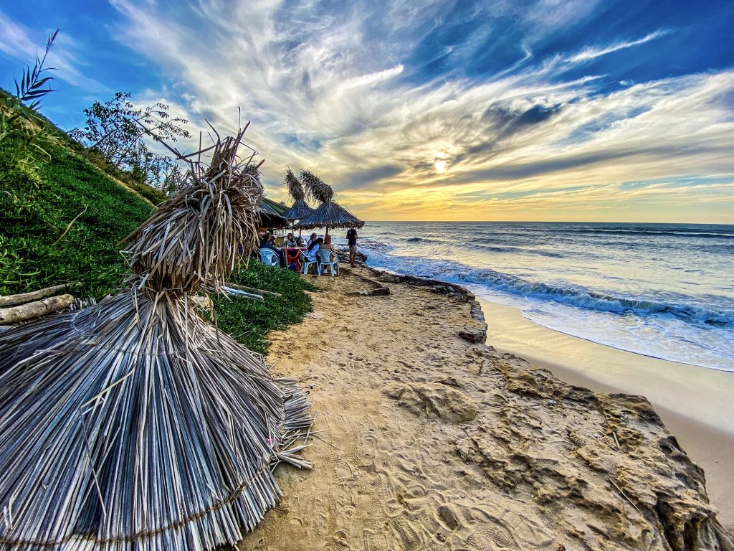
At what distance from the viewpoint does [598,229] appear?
5056cm

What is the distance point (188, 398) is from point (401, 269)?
48.6 feet

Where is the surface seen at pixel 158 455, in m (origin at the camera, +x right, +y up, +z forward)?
(-1.05, -0.90, 1.49)

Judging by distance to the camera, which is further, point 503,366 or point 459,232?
point 459,232

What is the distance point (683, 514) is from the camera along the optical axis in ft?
6.77

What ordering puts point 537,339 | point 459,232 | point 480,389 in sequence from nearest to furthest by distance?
point 480,389 < point 537,339 < point 459,232

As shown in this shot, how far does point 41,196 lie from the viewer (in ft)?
13.4

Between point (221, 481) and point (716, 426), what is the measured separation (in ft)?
18.4

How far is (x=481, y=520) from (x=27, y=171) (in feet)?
20.4

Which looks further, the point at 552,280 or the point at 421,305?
the point at 552,280

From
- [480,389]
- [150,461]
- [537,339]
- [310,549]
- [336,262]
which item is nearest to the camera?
[150,461]

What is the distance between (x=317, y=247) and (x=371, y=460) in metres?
8.96

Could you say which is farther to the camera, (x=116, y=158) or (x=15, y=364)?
(x=116, y=158)

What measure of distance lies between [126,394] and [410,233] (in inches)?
2083

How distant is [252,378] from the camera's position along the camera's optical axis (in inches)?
84.4

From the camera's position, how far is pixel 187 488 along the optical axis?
1.49 m

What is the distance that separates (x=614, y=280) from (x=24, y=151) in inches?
674

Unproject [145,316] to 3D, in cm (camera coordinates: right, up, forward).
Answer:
(-124, -23, 167)

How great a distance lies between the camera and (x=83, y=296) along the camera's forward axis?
276 centimetres

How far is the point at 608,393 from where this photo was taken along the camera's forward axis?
145 inches

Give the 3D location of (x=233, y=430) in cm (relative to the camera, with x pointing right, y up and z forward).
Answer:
(-79, -91, 175)

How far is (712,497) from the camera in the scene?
266cm

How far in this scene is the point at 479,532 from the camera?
1.92 meters
